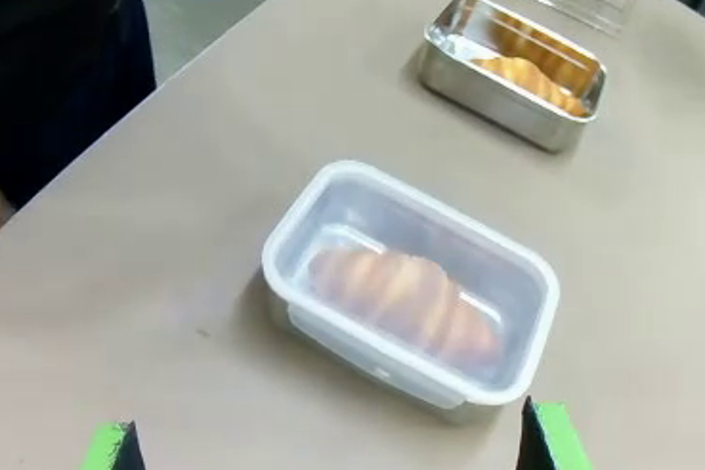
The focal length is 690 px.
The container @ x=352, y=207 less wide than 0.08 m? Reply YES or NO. NO
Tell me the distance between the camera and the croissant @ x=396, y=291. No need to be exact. 0.46 m
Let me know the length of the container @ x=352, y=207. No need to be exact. 0.19 m
